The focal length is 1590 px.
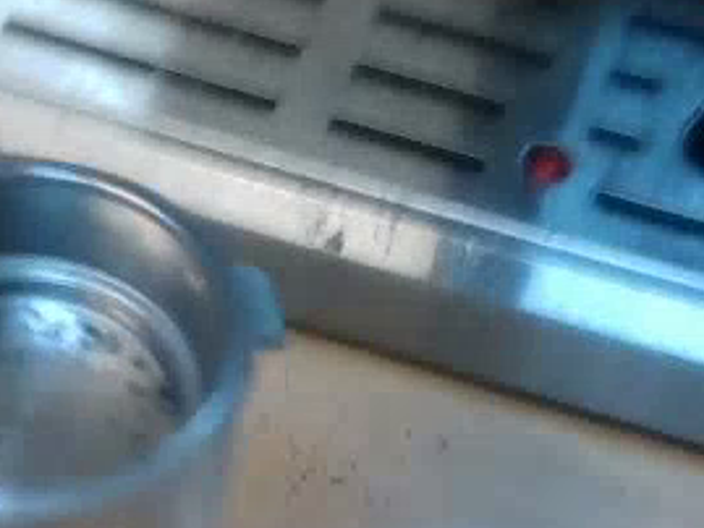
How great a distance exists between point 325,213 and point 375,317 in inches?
1.23

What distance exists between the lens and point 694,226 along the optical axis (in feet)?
1.11

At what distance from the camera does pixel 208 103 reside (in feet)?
1.18

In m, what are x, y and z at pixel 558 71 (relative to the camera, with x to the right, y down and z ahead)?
(0.046, -0.042, 0.359)

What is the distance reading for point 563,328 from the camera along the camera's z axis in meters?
0.34

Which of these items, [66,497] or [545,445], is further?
[545,445]

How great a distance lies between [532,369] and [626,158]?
0.172 ft

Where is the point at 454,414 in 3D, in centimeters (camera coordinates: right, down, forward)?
(2.5, 3.6, 38.2)

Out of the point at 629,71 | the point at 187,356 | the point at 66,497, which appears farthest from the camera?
the point at 629,71

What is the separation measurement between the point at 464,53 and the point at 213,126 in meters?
0.06

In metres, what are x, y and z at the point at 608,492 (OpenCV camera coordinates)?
(0.060, 0.054, 0.372)

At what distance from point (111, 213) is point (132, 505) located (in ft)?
0.17

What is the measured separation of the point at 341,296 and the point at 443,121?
4.5 centimetres

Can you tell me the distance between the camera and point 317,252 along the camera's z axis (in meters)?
0.35

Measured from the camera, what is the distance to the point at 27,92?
0.36 m

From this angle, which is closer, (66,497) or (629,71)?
(66,497)

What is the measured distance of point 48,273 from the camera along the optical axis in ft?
0.78

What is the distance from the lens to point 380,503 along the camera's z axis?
1.218 ft

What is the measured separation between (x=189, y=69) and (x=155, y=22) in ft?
0.05

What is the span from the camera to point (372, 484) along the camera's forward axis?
374 millimetres

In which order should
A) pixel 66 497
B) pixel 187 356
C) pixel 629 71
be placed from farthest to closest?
pixel 629 71 → pixel 187 356 → pixel 66 497

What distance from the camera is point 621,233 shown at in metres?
0.34

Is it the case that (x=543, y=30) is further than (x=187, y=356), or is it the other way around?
(x=543, y=30)
